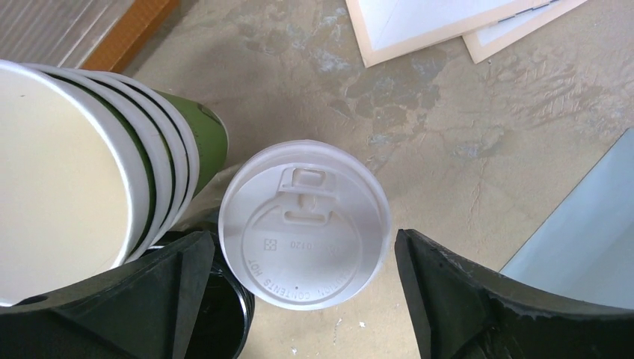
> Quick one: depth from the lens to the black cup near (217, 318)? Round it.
18 centimetres
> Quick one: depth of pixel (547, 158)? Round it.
27 centimetres
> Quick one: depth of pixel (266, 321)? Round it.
30 centimetres
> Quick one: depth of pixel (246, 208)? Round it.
14 centimetres
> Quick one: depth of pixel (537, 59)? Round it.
25 centimetres
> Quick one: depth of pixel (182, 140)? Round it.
15 centimetres
